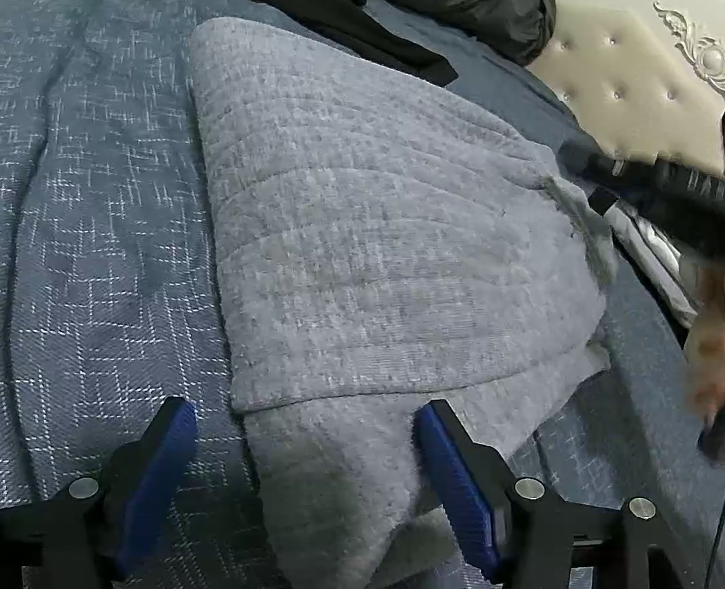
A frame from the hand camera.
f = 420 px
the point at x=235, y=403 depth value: 12.3 centimeters
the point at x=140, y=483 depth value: 7.0 centimeters
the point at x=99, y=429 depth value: 10.4 centimeters
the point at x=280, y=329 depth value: 12.2 centimeters
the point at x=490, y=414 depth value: 14.1 centimeters
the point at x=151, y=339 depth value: 12.7 centimeters
